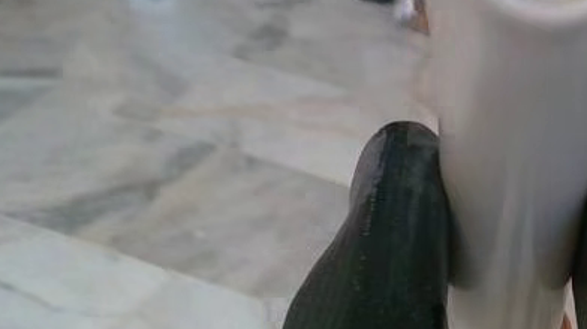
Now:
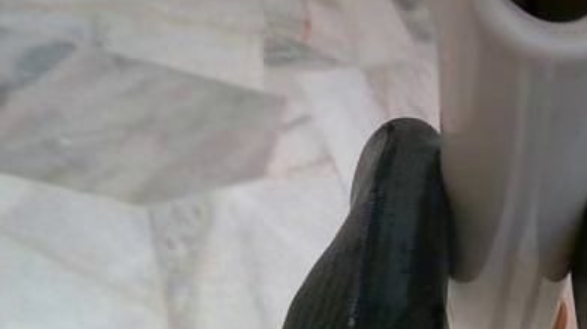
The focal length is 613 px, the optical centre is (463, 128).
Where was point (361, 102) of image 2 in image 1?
hidden
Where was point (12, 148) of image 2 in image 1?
[155, 239]
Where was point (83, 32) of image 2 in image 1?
[223, 134]
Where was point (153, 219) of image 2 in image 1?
[269, 312]
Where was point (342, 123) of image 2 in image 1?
hidden
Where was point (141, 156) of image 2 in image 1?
[263, 251]
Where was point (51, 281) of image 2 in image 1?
out of view
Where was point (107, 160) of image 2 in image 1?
[233, 254]
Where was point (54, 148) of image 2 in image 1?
[189, 241]
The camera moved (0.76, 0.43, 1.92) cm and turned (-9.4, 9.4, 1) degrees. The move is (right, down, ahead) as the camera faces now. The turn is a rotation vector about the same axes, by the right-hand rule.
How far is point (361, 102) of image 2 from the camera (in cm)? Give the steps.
Match in image 1: hidden, so can't triangulate
Depth by eye ≈ 118.8 cm
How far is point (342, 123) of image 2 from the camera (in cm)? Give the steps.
Match in image 1: hidden, so can't triangulate
Depth by eye ≈ 113.9 cm
